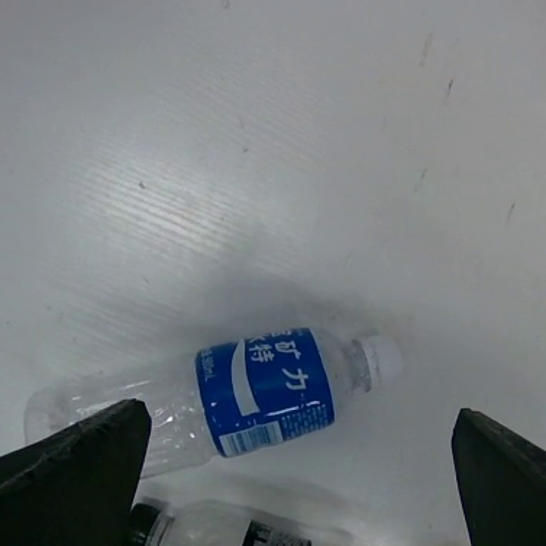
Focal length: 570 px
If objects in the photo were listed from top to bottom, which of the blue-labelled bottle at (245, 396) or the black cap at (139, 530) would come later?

the black cap

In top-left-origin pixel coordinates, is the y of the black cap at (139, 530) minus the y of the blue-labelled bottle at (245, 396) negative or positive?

positive

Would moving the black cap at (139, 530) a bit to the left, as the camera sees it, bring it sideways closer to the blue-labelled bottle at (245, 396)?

no

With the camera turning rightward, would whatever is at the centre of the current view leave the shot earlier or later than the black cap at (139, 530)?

later

